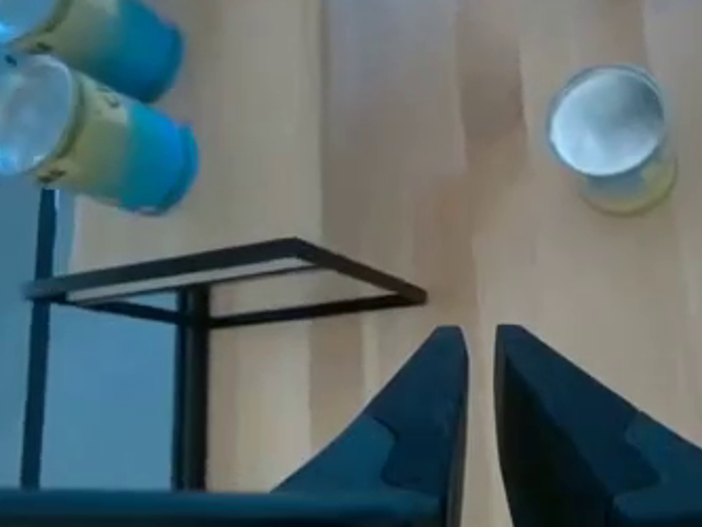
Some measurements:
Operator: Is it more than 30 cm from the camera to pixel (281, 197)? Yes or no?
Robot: Yes
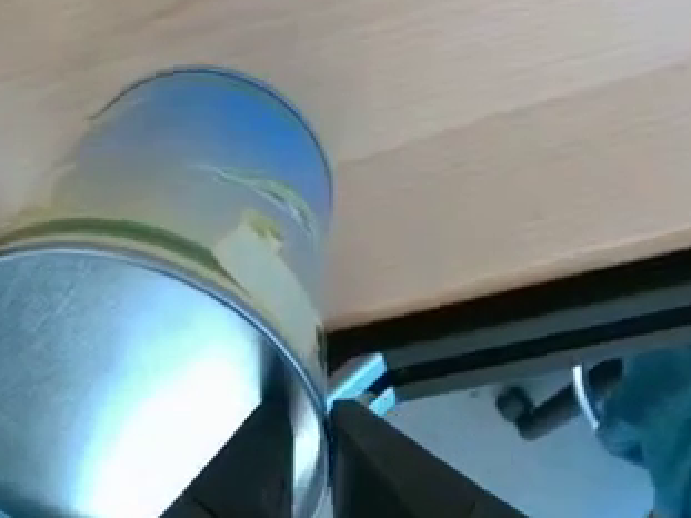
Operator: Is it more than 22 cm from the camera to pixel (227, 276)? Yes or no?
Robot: No
